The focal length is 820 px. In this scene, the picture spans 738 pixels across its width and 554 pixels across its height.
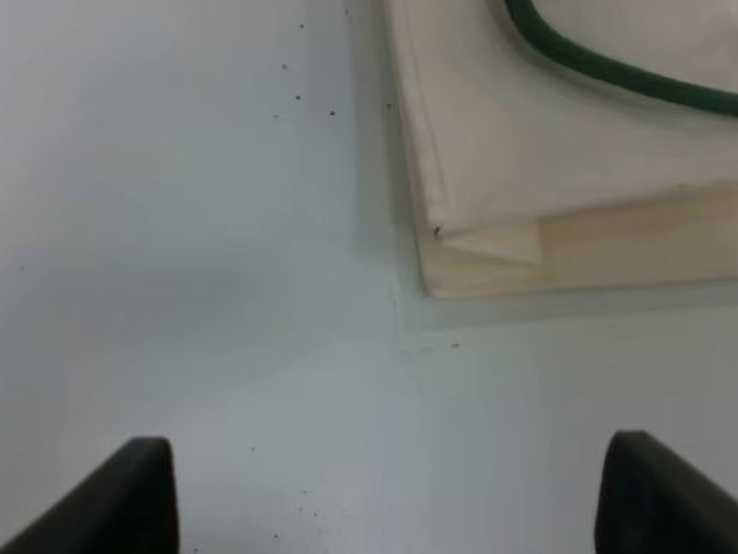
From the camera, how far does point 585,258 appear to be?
410 mm

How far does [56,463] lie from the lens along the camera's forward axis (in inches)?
14.17

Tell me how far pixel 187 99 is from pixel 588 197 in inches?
9.34

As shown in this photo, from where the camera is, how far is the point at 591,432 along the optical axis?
14.64 inches

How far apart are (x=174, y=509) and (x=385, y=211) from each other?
32.3 cm

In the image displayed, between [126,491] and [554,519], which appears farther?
[554,519]

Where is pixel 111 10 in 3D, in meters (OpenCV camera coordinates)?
(-0.158, -0.164, 0.511)

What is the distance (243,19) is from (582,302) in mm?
270

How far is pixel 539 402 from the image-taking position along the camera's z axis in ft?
1.243

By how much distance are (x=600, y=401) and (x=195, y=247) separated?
0.698 feet

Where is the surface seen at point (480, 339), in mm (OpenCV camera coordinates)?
(54, 30, 396)

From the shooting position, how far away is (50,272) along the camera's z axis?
1.352 ft

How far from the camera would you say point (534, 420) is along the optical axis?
374 millimetres

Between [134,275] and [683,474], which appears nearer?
[683,474]

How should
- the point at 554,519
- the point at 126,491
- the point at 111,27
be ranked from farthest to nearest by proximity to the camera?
1. the point at 111,27
2. the point at 554,519
3. the point at 126,491

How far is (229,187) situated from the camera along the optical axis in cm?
44.1

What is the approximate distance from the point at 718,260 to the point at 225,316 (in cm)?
24.5

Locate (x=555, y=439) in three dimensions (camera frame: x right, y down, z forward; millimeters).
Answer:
(84, 73, 370)

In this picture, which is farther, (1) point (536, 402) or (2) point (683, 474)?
(1) point (536, 402)

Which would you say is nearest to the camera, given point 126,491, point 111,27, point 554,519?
point 126,491

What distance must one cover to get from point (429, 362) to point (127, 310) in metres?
0.149

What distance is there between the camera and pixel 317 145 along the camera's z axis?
0.457 m

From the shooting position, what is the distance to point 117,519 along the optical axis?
0.097m
